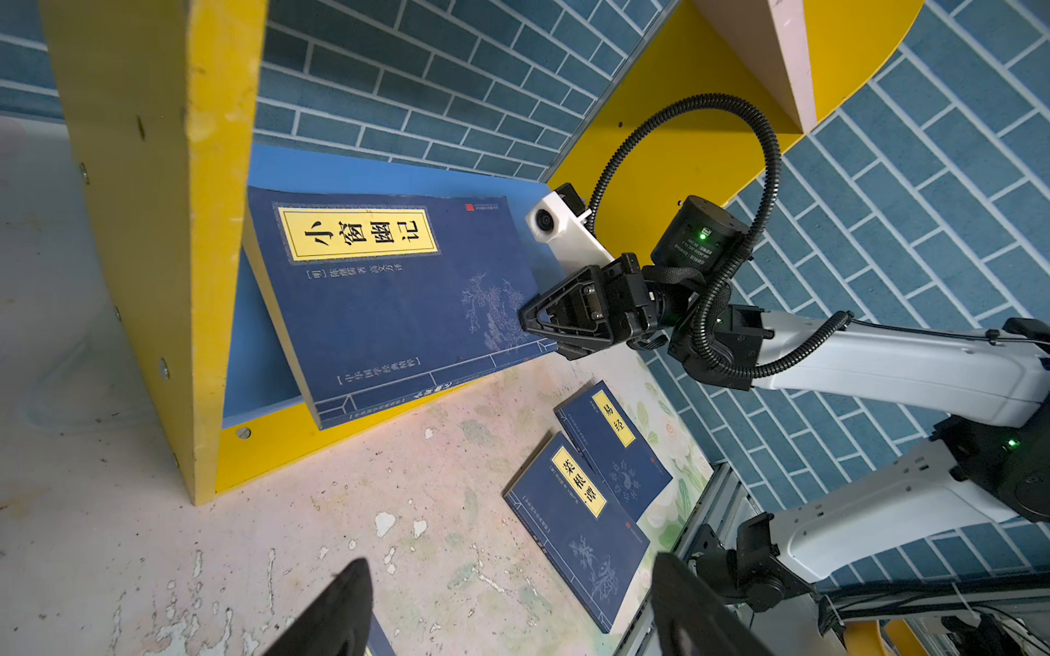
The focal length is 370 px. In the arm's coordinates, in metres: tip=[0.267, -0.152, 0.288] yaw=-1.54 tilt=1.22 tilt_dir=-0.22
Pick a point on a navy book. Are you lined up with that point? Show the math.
Navy book: pixel (391, 301)
Going straight down, the gripper lands at: (297, 642)
Gap right in the image ≈ -0.031 m (measured parallel to the ground, though from here the point appears right of the landing spot)
Gap up in the image ≈ 0.144 m
Image right, in the arm's axes = (cos(yaw), sin(yaw)) = (cos(-1.54), sin(-1.54)) = (0.031, -1.000)
Image up, in the arm's axes = (-sin(yaw), cos(yaw)) = (1.000, 0.031)
Move = gap right × image right + gap up × image up = -0.031 × (0.031, -1.000) + 0.144 × (1.000, 0.031) = (0.143, 0.035) m
Goal = tip + move = (0.267, -0.152) + (0.143, 0.035) = (0.410, -0.117) m
Length of the move = √(0.143² + 0.035²) = 0.147 m
Lined up (within 0.02 m)? 0.147 ≥ 0.02, so no
